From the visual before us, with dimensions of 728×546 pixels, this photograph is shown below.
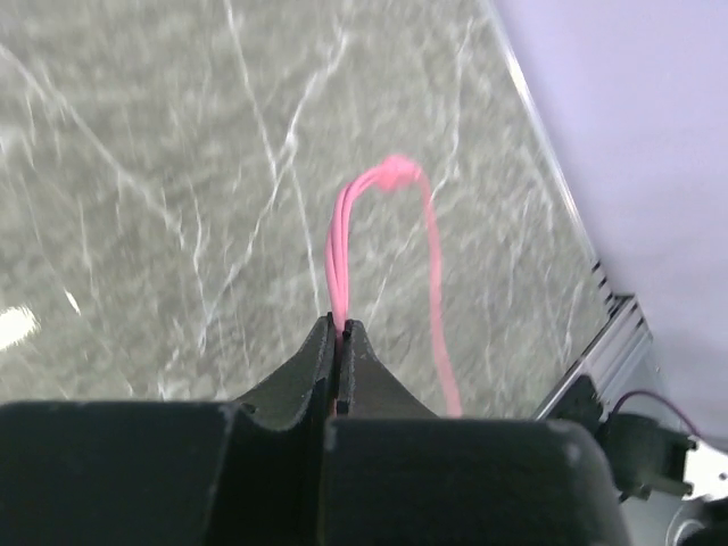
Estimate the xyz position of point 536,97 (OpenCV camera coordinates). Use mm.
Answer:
(267, -274, 679)

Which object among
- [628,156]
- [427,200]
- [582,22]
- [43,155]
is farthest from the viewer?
[628,156]

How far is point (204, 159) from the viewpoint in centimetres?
38.6

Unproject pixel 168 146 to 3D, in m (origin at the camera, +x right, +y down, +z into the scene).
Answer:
(-0.162, -0.109, 0.371)

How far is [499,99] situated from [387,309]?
13.64 inches

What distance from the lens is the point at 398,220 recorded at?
49.3 cm

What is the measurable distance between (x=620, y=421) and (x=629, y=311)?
0.288 m

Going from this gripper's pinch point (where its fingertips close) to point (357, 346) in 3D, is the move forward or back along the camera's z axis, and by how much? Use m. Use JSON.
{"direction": "back", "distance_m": 0.036}

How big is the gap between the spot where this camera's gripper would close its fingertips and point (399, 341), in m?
0.337

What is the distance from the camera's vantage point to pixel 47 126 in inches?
12.86

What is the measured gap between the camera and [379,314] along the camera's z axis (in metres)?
0.467

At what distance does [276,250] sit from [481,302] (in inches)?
10.62

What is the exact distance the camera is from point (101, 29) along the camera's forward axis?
35.2 centimetres

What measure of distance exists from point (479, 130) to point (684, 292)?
0.417 metres

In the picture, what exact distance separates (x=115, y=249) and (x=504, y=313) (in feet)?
1.449

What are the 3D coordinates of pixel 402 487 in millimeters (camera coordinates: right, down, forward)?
(3, 14, 29)

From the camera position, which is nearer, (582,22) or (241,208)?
(241,208)

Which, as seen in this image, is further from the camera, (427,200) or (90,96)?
(427,200)

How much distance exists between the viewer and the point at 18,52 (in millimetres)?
322

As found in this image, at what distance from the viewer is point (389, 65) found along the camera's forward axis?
506mm

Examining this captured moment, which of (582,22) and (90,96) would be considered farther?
(582,22)

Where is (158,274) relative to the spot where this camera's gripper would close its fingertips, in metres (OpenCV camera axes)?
(-0.159, -0.019, 0.209)

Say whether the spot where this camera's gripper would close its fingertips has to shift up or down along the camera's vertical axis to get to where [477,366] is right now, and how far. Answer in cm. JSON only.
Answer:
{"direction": "down", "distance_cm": 9.2}

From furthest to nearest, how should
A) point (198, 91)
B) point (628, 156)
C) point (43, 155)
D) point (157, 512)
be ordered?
point (628, 156), point (198, 91), point (43, 155), point (157, 512)

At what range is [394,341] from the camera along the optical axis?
0.474 meters

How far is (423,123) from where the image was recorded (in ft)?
1.725

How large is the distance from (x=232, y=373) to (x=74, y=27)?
0.301 m
